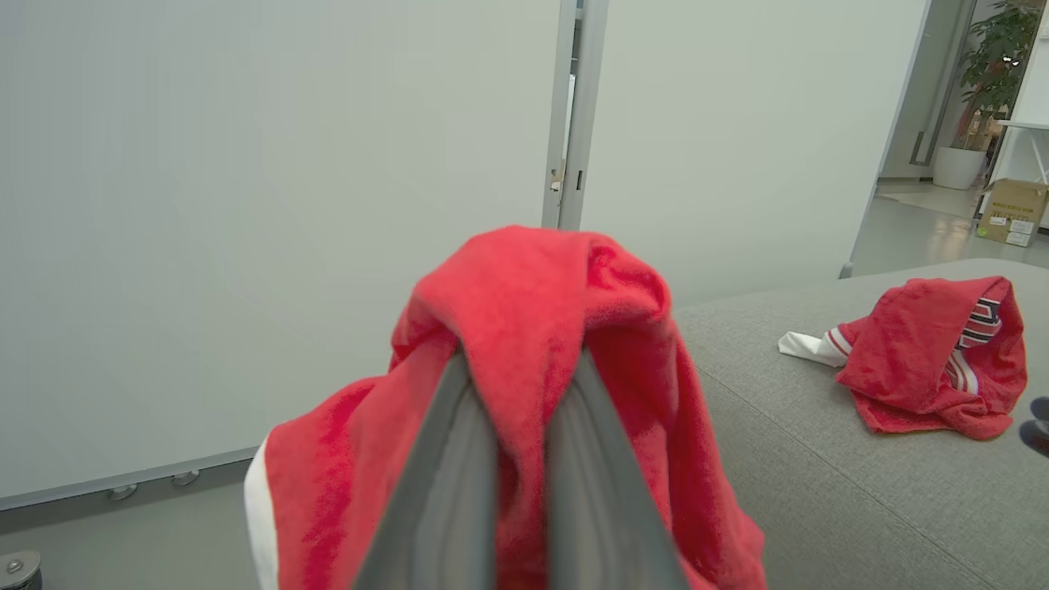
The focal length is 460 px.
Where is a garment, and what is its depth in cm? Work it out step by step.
Position in the image: (932, 355)
Edges: (900, 288), (905, 432)
Apparent size = √((905 − 900)² + (432 − 288)²) = 144 px
Physical size ≈ 13.1 cm
Distance from the camera = focal length × physical size ÷ apparent size = 460 × 13.1 ÷ 144 = 41.8 cm
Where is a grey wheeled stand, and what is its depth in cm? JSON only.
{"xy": [612, 552], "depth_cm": 5.2}
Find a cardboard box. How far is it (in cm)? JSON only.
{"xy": [1019, 199], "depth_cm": 264.8}
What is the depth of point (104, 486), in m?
0.620
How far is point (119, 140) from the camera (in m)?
0.508
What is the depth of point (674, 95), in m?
0.837
